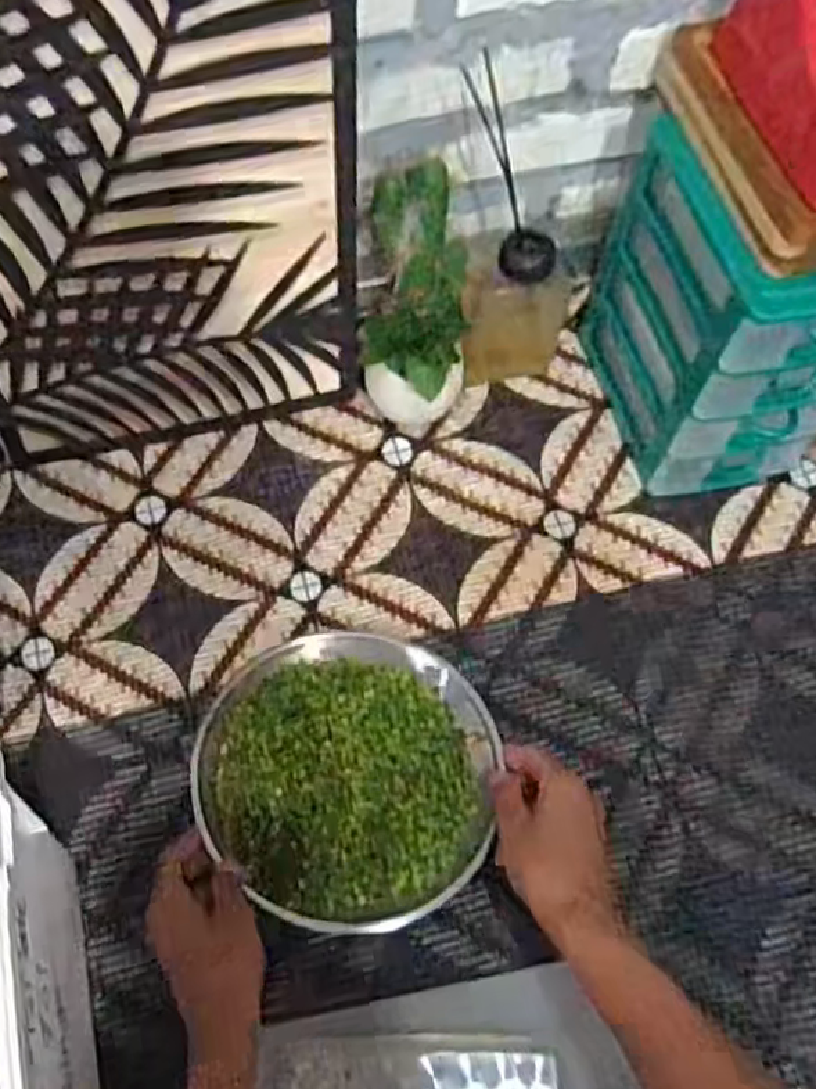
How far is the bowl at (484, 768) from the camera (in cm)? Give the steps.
Edges: (188, 771), (505, 771)
True span ~ 21.5 cm
Apparent span = 505 - 188 = 317 px
Focal length ~ 940 px
Depth = focal length * true span / apparent span = 940 * 21.5 / 317 = 63.8 cm
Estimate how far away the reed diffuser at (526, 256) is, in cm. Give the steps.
Edges: (485, 50), (485, 384)
True span ~ 26.1 cm
Apparent span = 384 - 50 = 334 px
Depth = focal length * true span / apparent span = 940 * 26.1 / 334 = 73.5 cm
